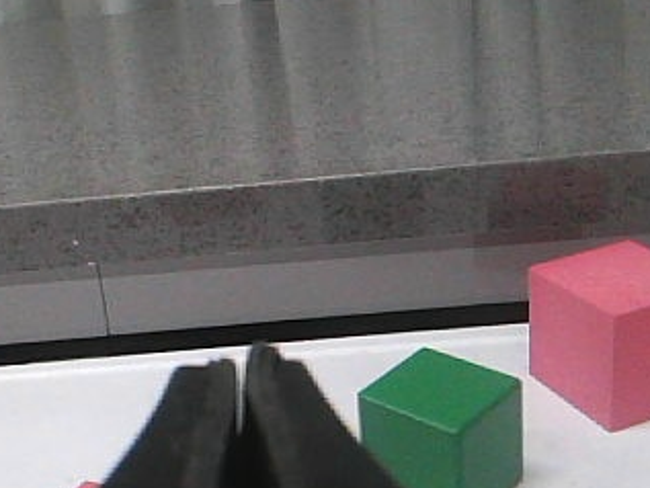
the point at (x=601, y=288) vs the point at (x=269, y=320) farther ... The point at (x=269, y=320)
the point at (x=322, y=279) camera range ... 56.5 cm
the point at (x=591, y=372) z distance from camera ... 47.5 cm
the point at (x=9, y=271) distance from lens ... 54.2 cm
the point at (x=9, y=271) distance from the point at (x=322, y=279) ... 17.4 cm
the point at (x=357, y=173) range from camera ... 53.3 cm
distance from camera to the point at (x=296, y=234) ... 54.2 cm
